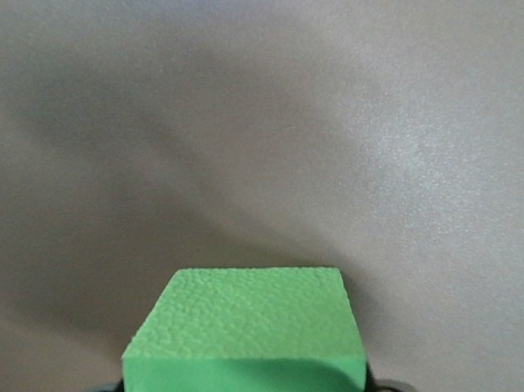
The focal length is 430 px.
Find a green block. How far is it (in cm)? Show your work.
Location: (246, 360)
Edge pixels: (123, 364), (365, 364)
Apparent span = 365 - 123 = 242 px
Actual span ~ 5.8 cm
Depth = focal length * actual span / apparent span = 430 * 5.8 / 242 = 10.3 cm
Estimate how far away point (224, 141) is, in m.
0.15
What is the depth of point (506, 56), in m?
0.14
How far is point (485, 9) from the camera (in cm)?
14.2
